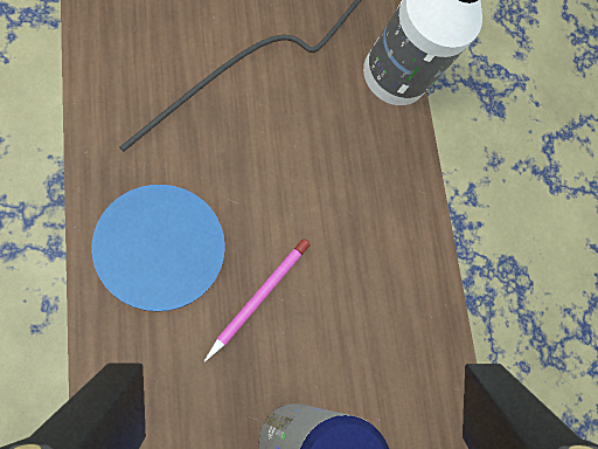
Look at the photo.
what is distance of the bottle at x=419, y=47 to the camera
Maybe 429 millimeters.
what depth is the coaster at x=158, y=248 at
428 millimeters, roughly.
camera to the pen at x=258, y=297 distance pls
The camera is 431 millimeters from the pen at x=258, y=297.
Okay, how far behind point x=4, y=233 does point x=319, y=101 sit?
About 85 millimeters further away.
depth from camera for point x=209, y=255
It's 435 millimeters away.
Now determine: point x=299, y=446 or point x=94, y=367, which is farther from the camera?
Point x=94, y=367, by depth.
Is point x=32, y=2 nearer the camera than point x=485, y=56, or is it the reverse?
Going with point x=32, y=2.
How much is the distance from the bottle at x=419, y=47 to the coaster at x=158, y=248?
Around 252 millimeters.
